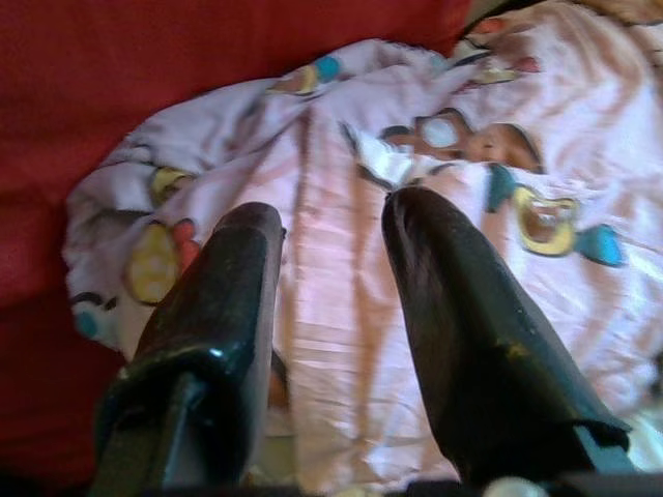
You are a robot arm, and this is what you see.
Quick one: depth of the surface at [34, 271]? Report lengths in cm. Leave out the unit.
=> 41.6
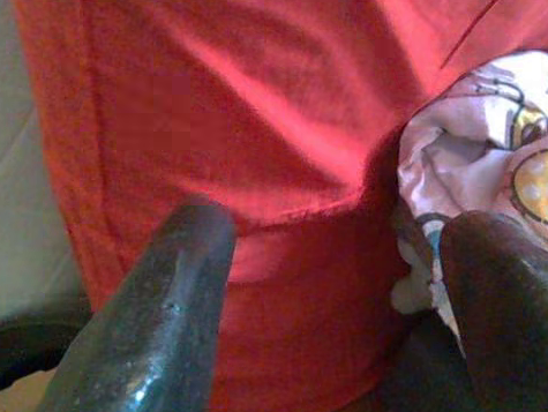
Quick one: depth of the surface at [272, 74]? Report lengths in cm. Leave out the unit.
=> 25.4
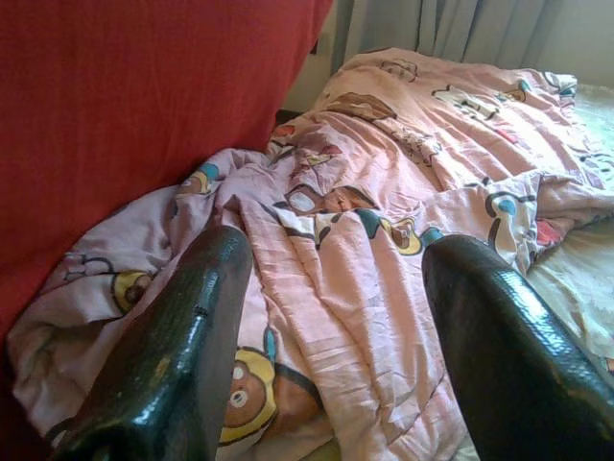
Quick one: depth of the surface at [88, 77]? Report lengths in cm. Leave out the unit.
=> 28.2
